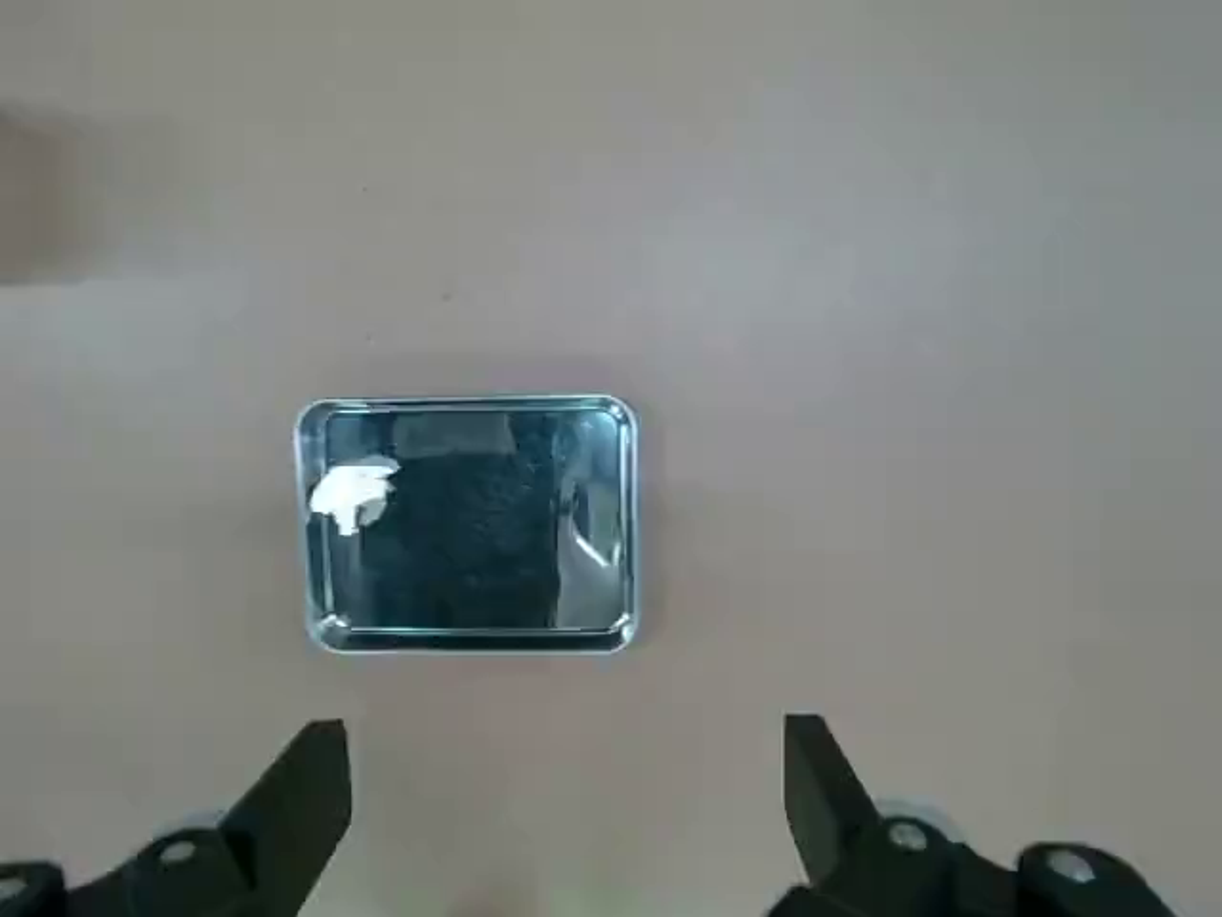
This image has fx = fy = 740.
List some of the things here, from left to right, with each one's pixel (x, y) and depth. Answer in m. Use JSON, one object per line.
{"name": "white plastic piece", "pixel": [356, 495], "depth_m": 0.589}
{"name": "silver metal tray", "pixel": [510, 524], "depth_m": 0.588}

